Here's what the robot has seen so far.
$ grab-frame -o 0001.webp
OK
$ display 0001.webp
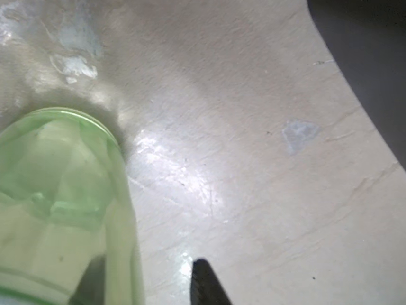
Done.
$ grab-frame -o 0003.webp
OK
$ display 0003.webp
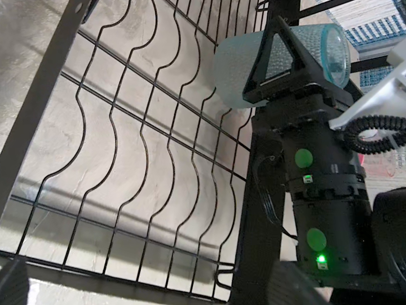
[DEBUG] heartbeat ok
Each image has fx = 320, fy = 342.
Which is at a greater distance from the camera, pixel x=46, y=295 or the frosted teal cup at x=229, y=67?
the frosted teal cup at x=229, y=67
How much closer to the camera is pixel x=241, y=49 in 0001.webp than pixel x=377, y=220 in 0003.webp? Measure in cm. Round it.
11 cm
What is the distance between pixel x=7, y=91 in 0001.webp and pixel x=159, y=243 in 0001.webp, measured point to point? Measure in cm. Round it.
roughly 11 cm
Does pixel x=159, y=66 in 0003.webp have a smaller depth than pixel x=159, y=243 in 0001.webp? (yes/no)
no
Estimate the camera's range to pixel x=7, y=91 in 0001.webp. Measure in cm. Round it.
roughly 13 cm
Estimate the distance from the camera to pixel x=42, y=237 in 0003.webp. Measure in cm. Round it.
roughly 24 cm
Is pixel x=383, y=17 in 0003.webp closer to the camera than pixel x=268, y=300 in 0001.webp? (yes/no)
no
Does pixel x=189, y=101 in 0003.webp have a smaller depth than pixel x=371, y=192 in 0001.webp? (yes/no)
no
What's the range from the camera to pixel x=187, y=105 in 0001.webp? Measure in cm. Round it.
roughly 14 cm
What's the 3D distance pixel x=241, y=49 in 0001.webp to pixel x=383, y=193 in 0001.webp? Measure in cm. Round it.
roughly 11 cm
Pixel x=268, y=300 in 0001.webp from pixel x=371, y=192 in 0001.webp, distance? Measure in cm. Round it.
roughly 9 cm
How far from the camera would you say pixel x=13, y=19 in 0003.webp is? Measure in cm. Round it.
roughly 22 cm
